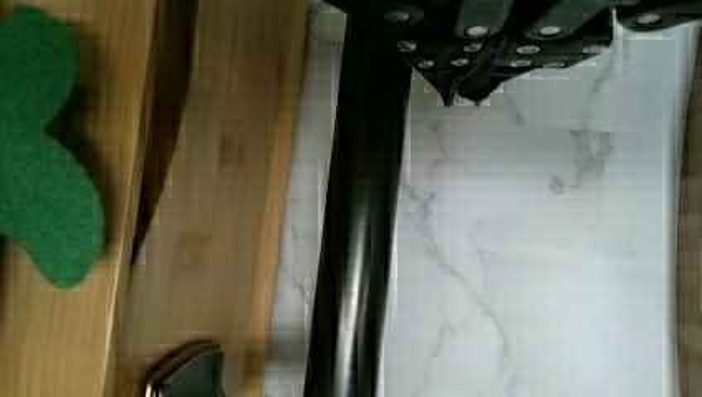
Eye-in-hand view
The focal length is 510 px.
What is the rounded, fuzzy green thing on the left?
A piece of green felt-like material
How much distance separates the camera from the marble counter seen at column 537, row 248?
Approx. 225mm
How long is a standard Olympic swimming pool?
A standard Olympic swimming pool is 50 metres long.
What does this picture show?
A close view of a glossy black bar and black riveted gripper parts over a white marble-patterned surface, with light wood and a green fuzzy piece on the left.
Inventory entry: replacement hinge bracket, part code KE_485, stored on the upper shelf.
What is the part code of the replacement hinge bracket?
The part code is KE_485.
